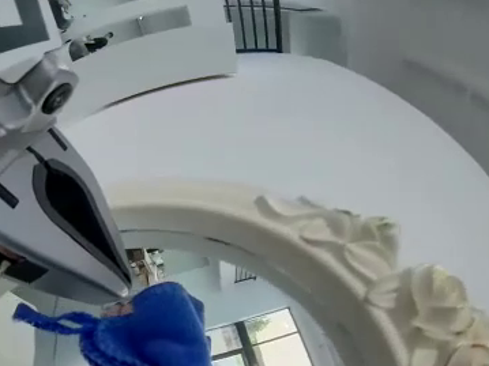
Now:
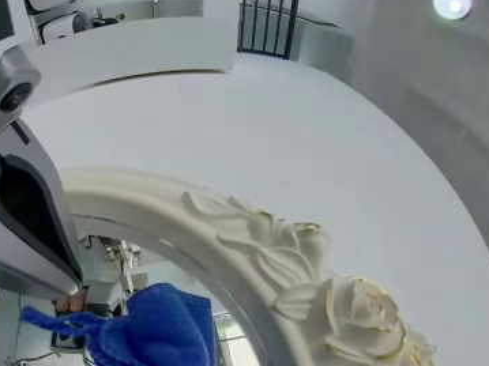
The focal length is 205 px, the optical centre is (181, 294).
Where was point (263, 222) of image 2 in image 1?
[344, 219]
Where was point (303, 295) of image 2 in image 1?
[389, 285]
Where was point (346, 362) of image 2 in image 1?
[432, 341]
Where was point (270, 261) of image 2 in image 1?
[356, 256]
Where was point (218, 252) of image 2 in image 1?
[305, 252]
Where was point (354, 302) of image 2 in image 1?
[434, 286]
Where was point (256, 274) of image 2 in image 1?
[345, 269]
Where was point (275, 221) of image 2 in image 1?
[353, 217]
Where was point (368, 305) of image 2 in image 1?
[445, 287]
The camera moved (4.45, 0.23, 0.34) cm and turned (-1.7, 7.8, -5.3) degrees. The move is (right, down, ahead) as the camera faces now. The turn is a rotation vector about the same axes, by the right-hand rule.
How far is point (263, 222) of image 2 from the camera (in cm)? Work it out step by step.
Match in image 1: (344, 219)
Lens distortion: too large to triangulate
Depth ≈ 12.5 cm
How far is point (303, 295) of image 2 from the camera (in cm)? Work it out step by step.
Match in image 1: (389, 285)
Lens distortion: too large to triangulate
Depth ≈ 10.7 cm
